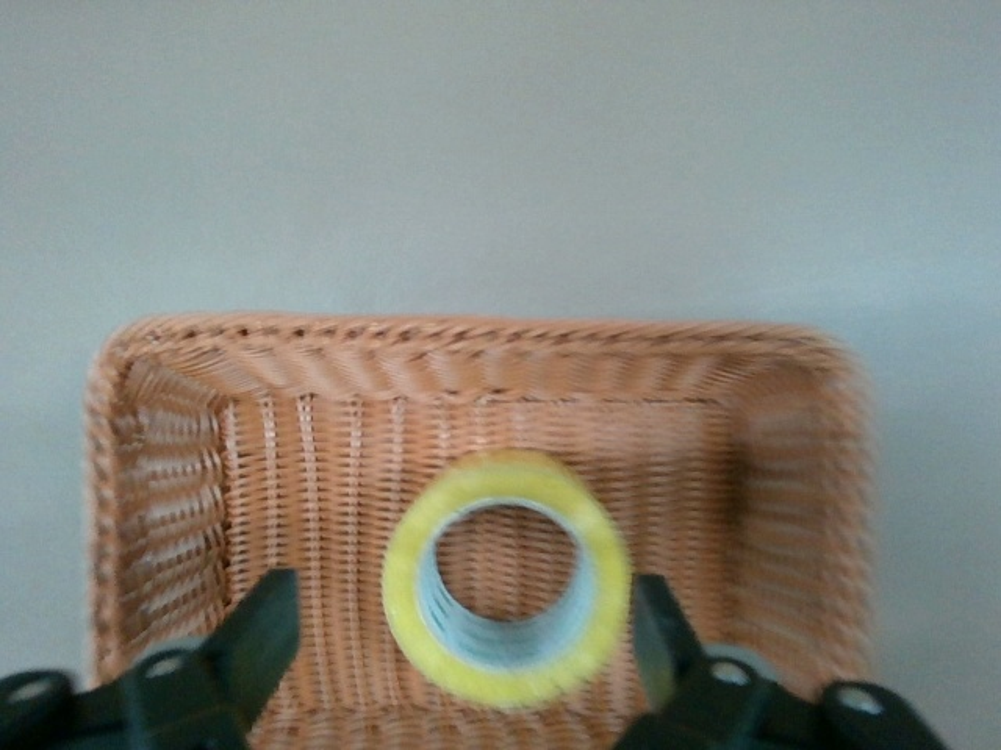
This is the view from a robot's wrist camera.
Side to side, the width of the tape is about 0.113 metres.
The basket lies at roughly 0.270 metres from the camera.
The tape lies at roughly 0.280 metres from the camera.
